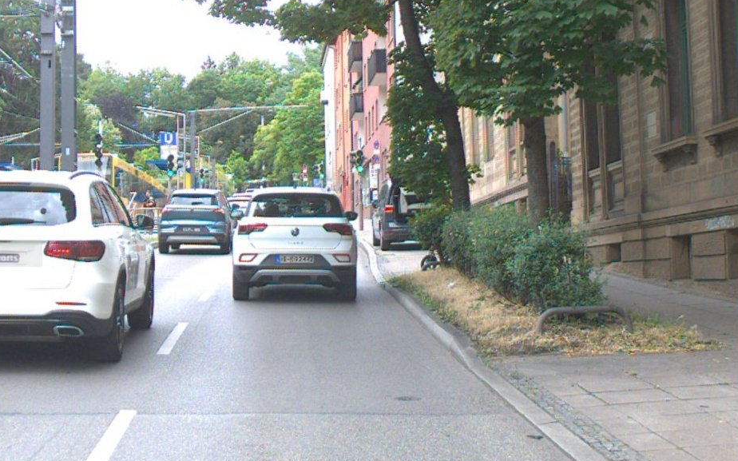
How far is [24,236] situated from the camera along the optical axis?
9.99m

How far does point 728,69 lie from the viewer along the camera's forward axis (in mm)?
16319

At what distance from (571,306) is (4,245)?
16.9 feet

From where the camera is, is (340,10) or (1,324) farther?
(340,10)

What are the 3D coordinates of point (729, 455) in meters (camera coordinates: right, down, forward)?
(2.01, 1.19, 7.39)

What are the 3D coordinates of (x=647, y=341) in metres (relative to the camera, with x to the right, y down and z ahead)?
(2.48, 0.94, 11.71)

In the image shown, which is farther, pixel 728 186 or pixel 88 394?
pixel 728 186

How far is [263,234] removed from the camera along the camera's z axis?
17203 millimetres

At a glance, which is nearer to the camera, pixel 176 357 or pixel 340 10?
pixel 176 357

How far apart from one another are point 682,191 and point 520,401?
29.9 ft

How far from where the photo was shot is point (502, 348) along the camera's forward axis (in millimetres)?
11672

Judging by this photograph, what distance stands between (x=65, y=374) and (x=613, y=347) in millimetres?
4814

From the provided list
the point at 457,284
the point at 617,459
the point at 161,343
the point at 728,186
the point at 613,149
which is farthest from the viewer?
the point at 613,149

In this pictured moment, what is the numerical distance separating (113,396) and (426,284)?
8.94 m

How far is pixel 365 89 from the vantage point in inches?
2789

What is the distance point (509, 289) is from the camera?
1482 cm

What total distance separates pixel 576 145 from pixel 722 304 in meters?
9.06

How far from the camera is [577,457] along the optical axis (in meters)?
7.71

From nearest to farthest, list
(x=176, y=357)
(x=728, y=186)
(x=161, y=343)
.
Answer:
(x=176, y=357) → (x=161, y=343) → (x=728, y=186)

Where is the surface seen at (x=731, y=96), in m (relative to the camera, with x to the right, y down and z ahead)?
(4.51, -1.60, 16.30)

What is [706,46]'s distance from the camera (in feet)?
55.2

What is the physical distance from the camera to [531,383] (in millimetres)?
10170

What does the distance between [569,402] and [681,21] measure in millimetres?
10405
